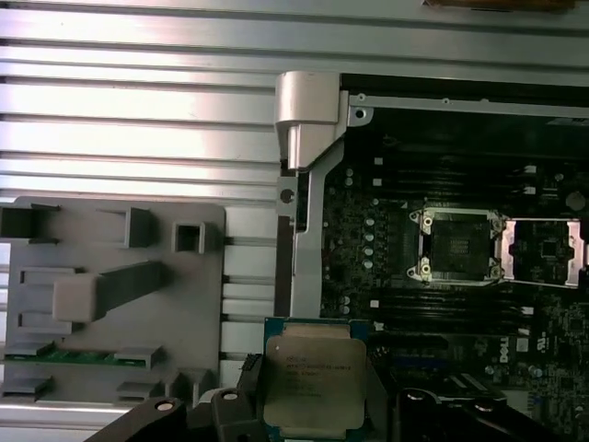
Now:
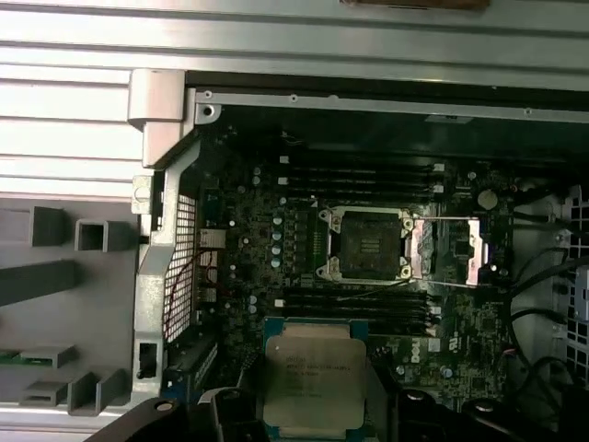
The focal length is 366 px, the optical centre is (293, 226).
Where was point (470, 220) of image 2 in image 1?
[570, 221]
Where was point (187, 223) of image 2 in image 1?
hidden
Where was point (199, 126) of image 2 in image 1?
[350, 129]
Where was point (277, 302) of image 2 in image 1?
[373, 303]
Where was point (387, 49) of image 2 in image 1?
[471, 52]
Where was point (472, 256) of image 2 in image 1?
[572, 257]
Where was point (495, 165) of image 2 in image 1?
[581, 166]
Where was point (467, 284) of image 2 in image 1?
[567, 284]
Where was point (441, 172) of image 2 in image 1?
[532, 174]
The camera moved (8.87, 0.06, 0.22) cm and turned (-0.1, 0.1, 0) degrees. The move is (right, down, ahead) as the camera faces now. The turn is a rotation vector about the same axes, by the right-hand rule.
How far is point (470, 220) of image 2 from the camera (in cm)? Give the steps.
Match in image 1: (570, 221)
Lens distortion: small
Corrected for the turn = (570, 221) rotated by (0.1, -0.1, 0) degrees = (569, 220)
Parallax in x = 569 − 470 = 99 px
Pixels from centre = 569 − 293 = 276 px
Depth = (focal length × move right − pixels from centre × move ahead) / parallax = (366 × 8.87 − 276 × 0.22) / 99 = (3246.42 − 60.72) / 99 = 3185.7 / 99 = 32.2 cm
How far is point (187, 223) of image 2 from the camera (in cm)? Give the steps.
Match in image 1: hidden, so can't triangulate
Depth ≈ 29.8 cm
